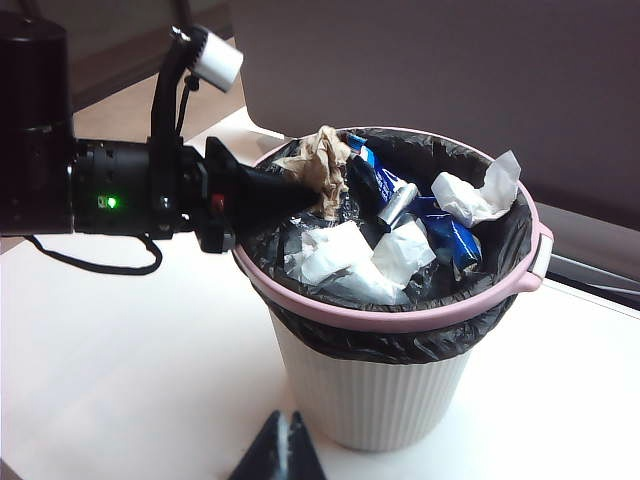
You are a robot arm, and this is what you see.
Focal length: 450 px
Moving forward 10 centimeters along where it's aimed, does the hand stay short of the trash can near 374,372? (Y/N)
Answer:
Y
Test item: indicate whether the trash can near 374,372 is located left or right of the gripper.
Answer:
right
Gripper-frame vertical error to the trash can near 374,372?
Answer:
19.1 centimeters down
